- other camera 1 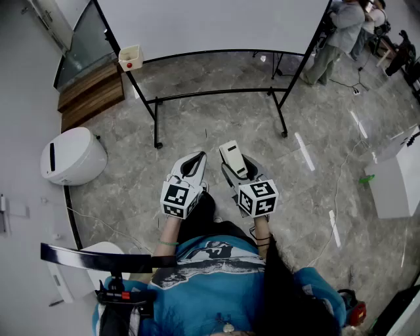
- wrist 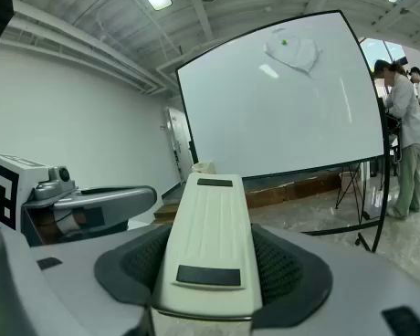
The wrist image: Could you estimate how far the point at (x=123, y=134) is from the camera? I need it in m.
2.096

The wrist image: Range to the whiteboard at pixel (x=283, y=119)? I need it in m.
0.687

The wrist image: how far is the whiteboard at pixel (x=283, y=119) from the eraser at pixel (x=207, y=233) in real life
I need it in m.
0.793

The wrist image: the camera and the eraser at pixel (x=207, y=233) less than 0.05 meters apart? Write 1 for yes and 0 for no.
0

